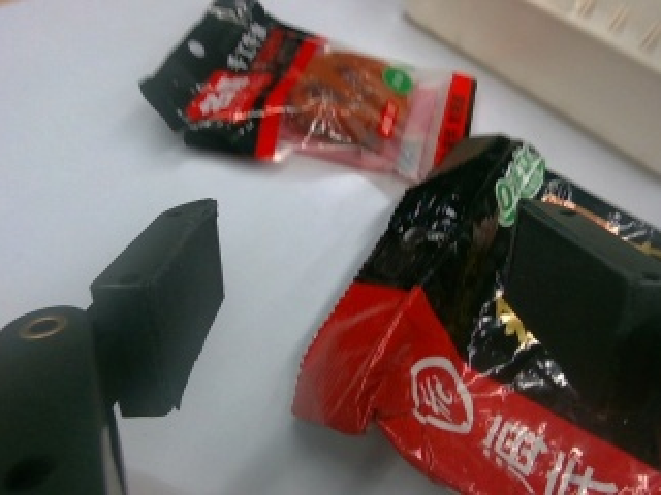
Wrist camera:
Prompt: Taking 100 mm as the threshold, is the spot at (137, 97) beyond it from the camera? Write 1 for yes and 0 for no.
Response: 1

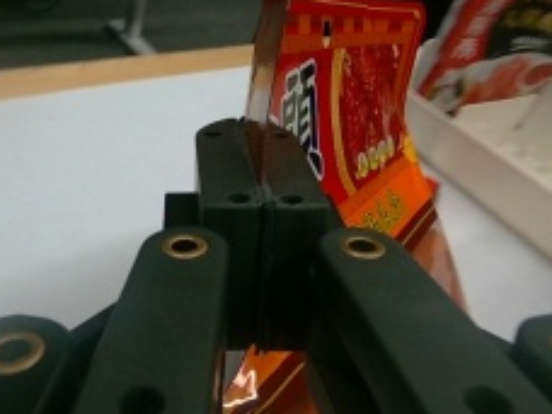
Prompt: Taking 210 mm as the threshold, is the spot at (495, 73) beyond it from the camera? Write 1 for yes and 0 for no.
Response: 1

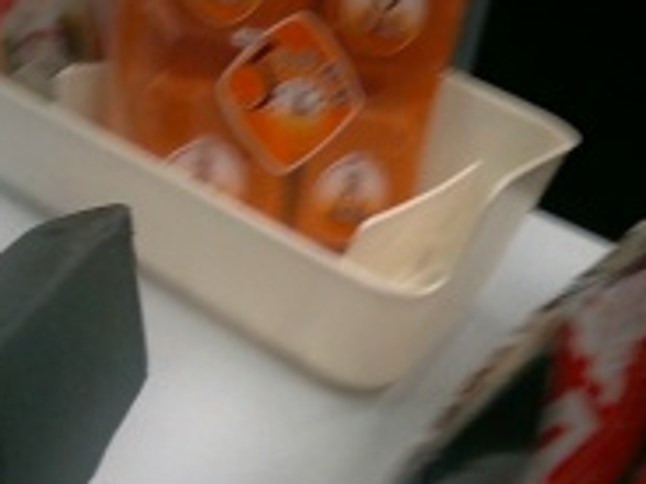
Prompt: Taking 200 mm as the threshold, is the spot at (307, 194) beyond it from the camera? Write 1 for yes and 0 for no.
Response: 1

